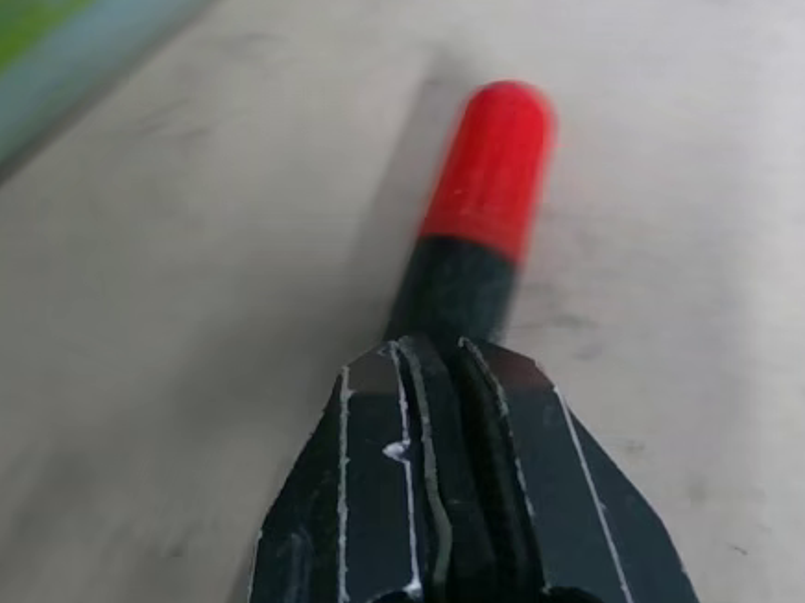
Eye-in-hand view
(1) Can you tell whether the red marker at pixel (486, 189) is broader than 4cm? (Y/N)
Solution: N
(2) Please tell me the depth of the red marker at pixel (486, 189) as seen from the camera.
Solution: 10.5cm
